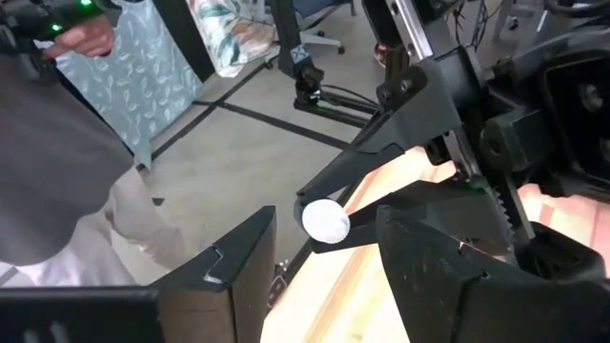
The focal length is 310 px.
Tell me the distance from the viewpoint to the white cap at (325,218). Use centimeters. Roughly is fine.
Roughly 12cm.

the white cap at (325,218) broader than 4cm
No.

